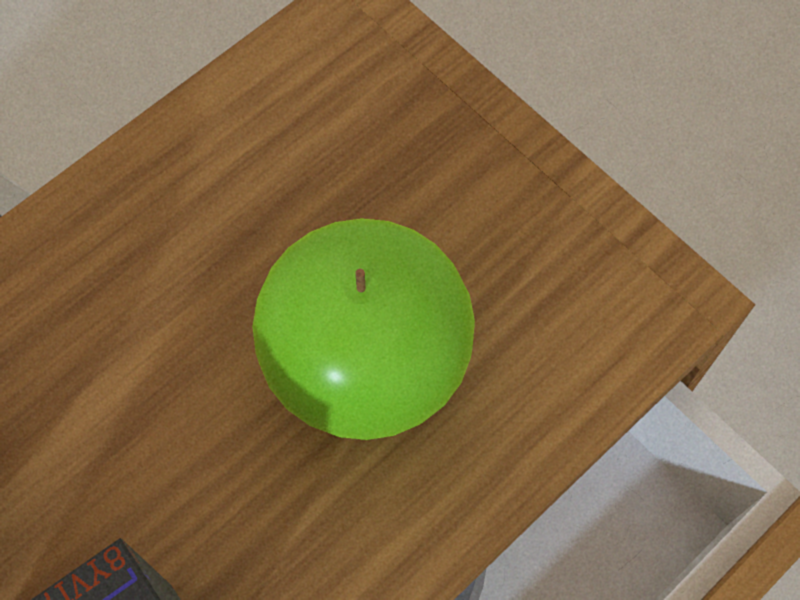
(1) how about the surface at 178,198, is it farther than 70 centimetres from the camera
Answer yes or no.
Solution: no
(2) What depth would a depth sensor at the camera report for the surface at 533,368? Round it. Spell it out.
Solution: thirty-seven centimetres
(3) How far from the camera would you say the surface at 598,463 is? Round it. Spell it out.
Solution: forty-four centimetres
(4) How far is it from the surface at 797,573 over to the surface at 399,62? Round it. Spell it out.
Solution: one hundred twenty-six centimetres
